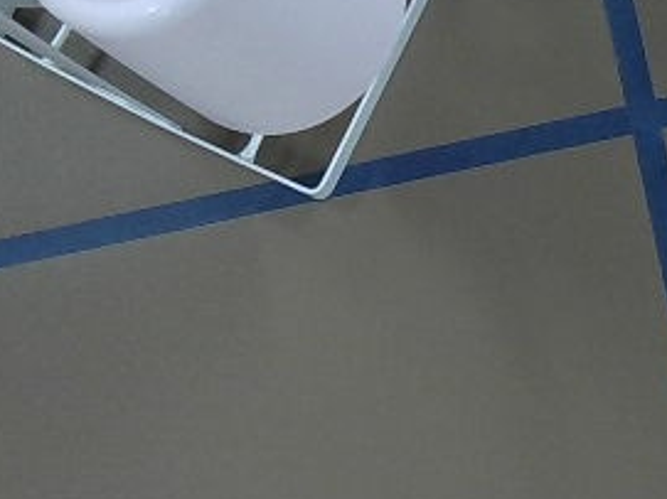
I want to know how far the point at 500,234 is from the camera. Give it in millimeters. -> 381 mm, roughly.
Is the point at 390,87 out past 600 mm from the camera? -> No.
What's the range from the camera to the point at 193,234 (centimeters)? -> Around 40.1 cm.
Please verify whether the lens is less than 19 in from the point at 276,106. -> Yes.
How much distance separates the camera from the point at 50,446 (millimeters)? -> I'd estimate 405 mm.
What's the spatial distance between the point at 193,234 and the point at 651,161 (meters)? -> Looks like 0.158 m.
